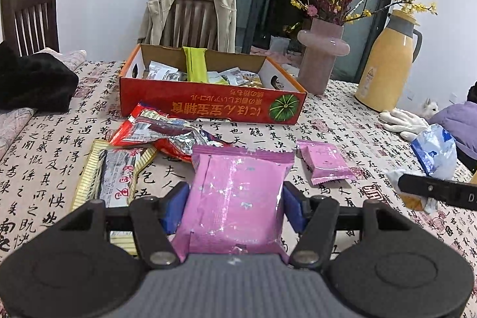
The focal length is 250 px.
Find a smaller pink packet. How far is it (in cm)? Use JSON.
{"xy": [326, 166], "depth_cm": 32.8}
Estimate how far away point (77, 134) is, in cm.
31.0
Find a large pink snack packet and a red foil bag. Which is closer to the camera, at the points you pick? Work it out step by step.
Large pink snack packet: pixel (235, 197), depth ≈ 12.8 cm
Red foil bag: pixel (163, 134), depth ≈ 30.2 cm
Depths: 12.8 < 30.2
Closer: large pink snack packet
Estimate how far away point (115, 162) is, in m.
0.259
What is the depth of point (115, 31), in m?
1.548
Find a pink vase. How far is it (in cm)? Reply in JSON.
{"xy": [321, 59], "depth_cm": 59.2}
